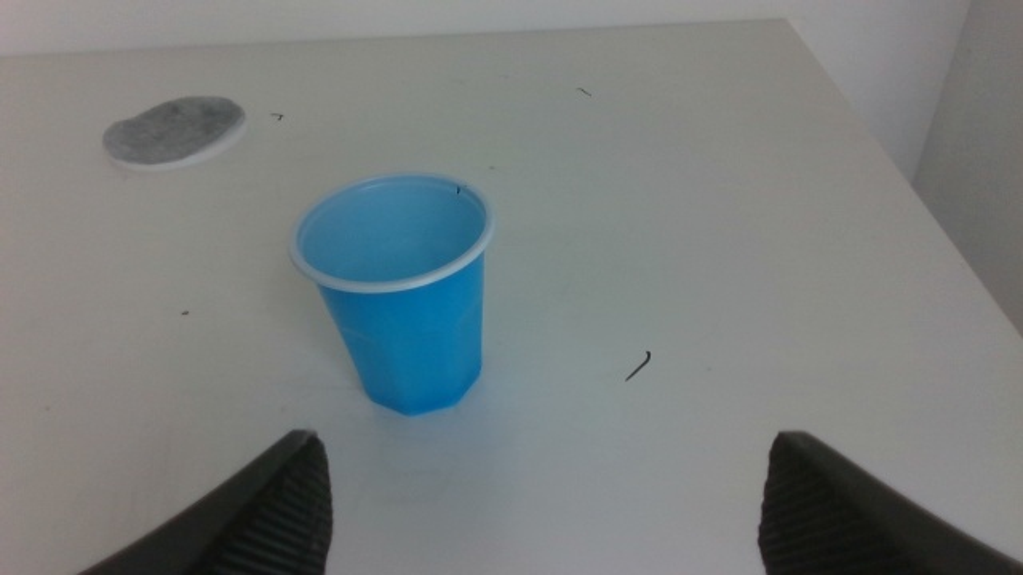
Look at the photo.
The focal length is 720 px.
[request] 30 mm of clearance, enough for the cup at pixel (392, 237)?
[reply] No
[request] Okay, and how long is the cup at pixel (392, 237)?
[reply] ~3.7 in
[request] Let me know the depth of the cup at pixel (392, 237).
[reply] ~11.6 in
